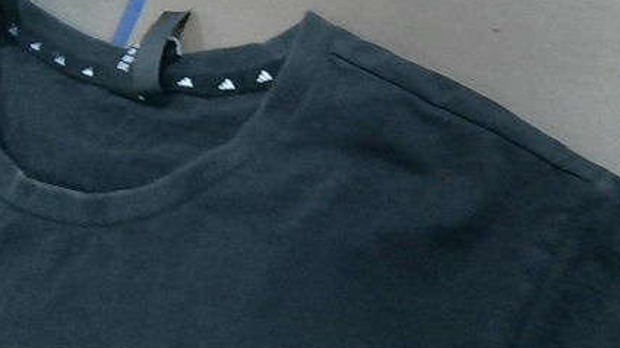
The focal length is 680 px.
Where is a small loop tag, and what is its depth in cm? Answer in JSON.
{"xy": [160, 44], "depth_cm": 32.1}
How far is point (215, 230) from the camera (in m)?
0.29
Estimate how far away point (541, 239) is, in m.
0.26
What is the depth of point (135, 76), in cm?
32.1
